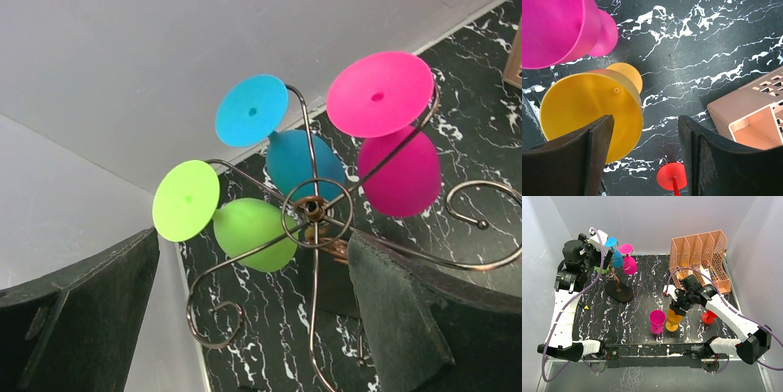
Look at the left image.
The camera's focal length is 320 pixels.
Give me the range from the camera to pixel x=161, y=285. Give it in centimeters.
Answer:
63.6 centimeters
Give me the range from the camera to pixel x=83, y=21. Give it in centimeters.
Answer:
43.7 centimeters
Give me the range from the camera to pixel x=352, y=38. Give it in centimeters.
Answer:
58.3 centimeters
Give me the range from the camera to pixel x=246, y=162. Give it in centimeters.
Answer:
70.9 centimeters
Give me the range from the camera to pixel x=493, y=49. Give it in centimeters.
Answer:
55.4 centimeters
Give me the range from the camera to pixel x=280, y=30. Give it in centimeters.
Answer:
53.6 centimeters
